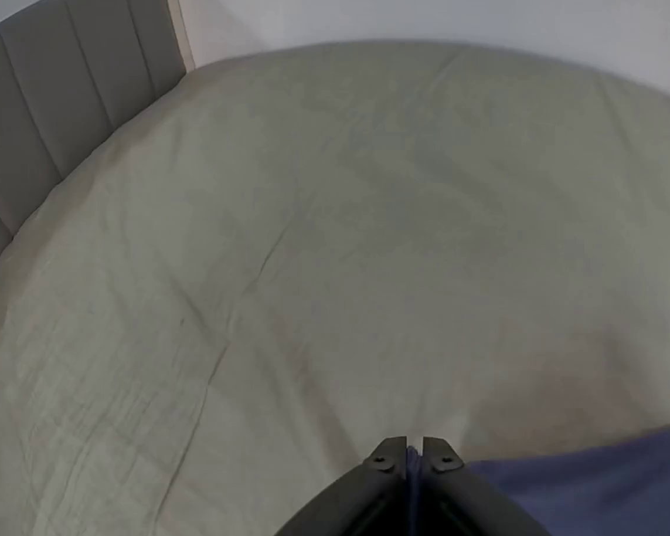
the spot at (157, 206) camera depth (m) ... 0.302
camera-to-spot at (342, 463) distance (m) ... 0.134
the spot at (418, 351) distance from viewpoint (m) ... 0.163
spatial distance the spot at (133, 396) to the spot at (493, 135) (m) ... 0.373
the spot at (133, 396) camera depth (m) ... 0.175
